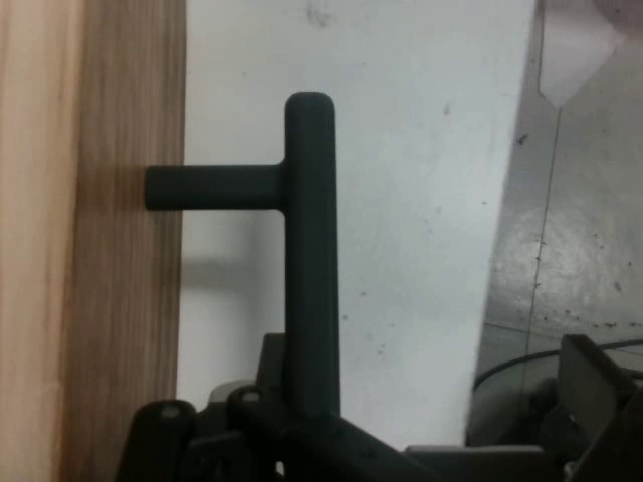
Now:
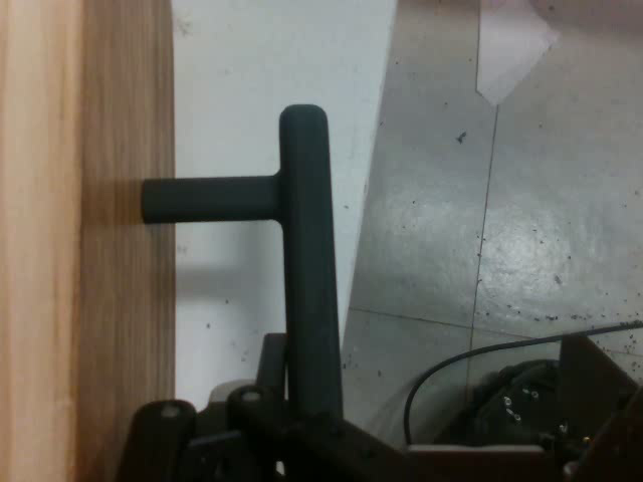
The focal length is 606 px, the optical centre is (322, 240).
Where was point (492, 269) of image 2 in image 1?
[551, 274]
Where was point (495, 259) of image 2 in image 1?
[554, 264]
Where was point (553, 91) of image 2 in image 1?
[616, 95]
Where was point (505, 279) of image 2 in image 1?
[564, 284]
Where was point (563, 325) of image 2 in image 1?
[622, 333]
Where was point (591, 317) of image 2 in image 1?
out of view
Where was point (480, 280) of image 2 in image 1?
[538, 284]
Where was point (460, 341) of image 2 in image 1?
[516, 346]
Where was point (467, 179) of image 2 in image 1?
[527, 181]
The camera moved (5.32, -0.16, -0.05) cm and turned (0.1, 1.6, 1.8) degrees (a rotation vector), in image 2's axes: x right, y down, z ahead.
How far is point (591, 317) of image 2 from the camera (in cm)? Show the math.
Match in image 1: out of view, so can't triangulate
Estimated depth ≈ 82.7 cm
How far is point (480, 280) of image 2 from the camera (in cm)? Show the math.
Match in image 1: (538, 284)
Lens distortion: small
Corrected for the turn = (538, 284) rotated by (-0.1, -1.6, -1.8) degrees = (520, 278)
Disparity in x = 520 - 480 = 40 px
Pixels from centre = 520 - 322 = 198 px
Depth = (focal length × move right - pixels from centre × move ahead) / disparity = (606 × 5.32 - 198 × (-0.05)) / 40 = (3223.92 - (-9.9)) / 40 = 3233.82 / 40 = 80.8 cm
